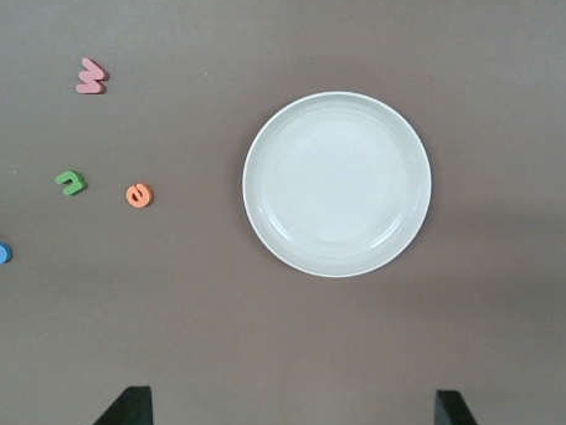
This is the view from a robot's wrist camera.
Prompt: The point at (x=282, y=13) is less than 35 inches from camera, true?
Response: yes

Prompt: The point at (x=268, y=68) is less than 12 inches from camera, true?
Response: no

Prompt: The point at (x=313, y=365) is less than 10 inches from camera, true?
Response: no

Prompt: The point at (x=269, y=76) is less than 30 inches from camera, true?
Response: yes

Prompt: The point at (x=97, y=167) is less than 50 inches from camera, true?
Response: yes

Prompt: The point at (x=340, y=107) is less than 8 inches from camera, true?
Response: no

